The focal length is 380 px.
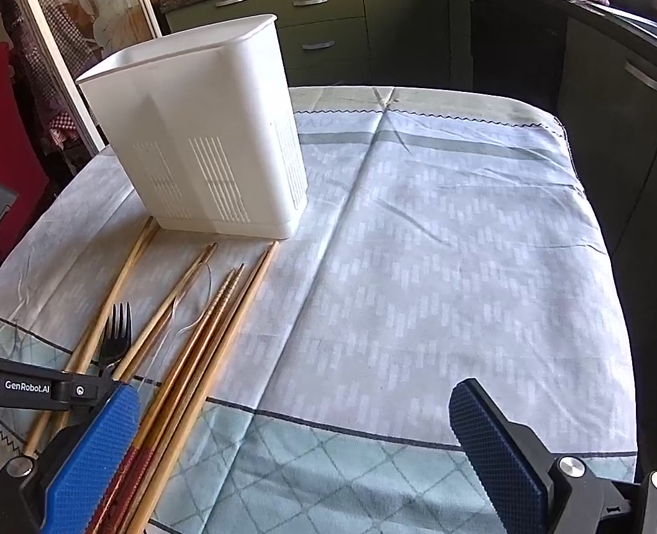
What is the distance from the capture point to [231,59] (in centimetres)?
17.7

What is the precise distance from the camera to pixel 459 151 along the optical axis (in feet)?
1.12

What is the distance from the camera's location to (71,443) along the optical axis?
0.07 metres

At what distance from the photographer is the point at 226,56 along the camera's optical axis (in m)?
0.17

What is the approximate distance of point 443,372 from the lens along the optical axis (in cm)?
20.6

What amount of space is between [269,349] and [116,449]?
0.471 ft

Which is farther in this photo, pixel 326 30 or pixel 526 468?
pixel 326 30

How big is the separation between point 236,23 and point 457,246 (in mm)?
217

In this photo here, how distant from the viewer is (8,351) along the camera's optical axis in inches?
9.72

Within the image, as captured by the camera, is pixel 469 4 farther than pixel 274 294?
Yes

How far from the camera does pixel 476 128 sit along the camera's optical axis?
370mm

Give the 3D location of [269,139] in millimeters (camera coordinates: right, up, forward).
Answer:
(-35, 79, 224)

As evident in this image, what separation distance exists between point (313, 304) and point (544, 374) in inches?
6.03

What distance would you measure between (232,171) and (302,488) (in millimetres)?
197

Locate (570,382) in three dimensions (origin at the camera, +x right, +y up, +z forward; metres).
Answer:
(0.146, -0.066, 0.188)

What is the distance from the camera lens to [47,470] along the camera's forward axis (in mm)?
60

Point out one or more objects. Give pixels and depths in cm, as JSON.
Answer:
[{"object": "cloth-covered worktop", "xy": [447, 270], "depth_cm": 25.3}, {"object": "white utensil holder", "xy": [205, 133], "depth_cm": 22.1}]

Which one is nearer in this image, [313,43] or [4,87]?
[4,87]
